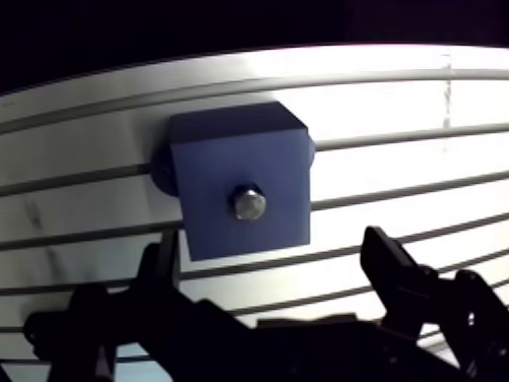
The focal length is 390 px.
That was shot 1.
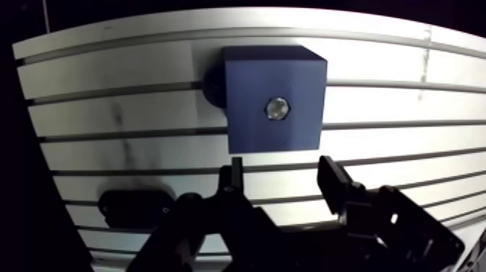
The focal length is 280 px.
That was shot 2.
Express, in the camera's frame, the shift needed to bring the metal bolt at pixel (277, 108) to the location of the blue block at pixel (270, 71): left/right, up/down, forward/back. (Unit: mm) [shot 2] 6 millimeters left, 25 millimeters up, 13 millimeters back.
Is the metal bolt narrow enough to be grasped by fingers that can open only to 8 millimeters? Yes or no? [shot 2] No.
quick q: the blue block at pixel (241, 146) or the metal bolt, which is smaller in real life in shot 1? The metal bolt.
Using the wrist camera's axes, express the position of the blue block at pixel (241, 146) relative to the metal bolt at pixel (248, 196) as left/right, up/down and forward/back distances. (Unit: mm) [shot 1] 4 millimeters left, 26 millimeters up, 5 millimeters back.
